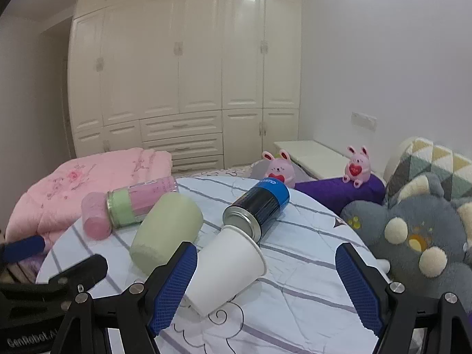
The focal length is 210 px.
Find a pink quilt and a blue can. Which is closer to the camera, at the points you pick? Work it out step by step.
Pink quilt: at (107, 169), depth: about 99.0 cm
Blue can: at (260, 206), depth: about 30.0 cm
Compare the depths: 30.0 < 99.0
Closer to the camera: blue can
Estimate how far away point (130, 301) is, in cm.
6.2
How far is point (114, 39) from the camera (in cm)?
119.0
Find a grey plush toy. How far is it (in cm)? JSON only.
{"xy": [428, 237], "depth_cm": 50.6}
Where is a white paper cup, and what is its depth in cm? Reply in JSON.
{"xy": [231, 261], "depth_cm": 20.0}
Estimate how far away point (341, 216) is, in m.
0.78
